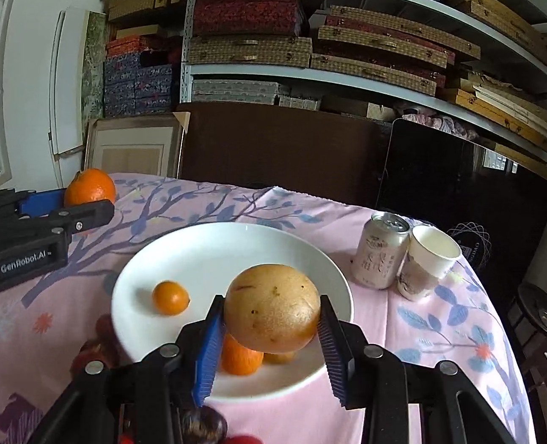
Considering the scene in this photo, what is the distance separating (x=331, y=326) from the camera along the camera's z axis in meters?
0.09

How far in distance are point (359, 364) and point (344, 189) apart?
104.5cm

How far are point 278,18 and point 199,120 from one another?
569 millimetres

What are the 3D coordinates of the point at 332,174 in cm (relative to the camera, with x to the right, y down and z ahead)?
(24.3, -19.7, 105.1)

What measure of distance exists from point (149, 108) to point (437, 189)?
4.662 ft

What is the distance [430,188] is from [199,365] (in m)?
1.06

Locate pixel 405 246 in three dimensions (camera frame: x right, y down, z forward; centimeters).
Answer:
(16.5, 2.9, 29.5)

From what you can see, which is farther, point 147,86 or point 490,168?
point 147,86

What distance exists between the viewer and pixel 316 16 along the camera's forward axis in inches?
39.40

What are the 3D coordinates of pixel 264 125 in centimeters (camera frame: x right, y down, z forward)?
(-3.9, -40.6, 104.5)

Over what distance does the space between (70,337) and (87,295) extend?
67 millimetres

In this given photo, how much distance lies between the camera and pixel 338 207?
518 millimetres

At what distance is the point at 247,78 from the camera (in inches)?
41.48

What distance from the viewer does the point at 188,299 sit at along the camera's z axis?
0.828 feet

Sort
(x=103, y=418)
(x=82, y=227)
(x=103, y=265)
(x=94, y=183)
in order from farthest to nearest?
1. (x=103, y=265)
2. (x=94, y=183)
3. (x=82, y=227)
4. (x=103, y=418)

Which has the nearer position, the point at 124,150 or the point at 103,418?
the point at 103,418

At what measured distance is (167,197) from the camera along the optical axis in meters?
0.49

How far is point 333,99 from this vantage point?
3.520 ft

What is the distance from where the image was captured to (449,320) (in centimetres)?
26.3

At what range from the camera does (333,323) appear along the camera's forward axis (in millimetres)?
90

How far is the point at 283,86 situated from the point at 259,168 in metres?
0.40

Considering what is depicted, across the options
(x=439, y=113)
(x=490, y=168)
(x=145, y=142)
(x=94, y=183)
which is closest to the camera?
(x=94, y=183)

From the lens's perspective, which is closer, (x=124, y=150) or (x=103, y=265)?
(x=103, y=265)
